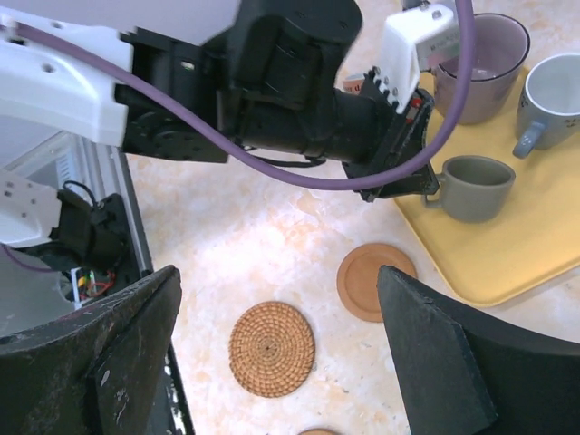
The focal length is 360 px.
Q: To reach the yellow tray near <494, 260>, which way would the woven coaster near <270, 340> need to slide across the image, right or left?
A: Right
Q: The mauve mug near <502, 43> stays where it is. Does the woven coaster near <270, 340> need to be moved left or right to reach it?
A: Right
Q: Sideways direction to move the gripper toward the grey-blue cup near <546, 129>?
A: Right
Q: In image coordinates, must the mauve mug move up or down to reach the woven coaster near <270, 340>?
A: Down
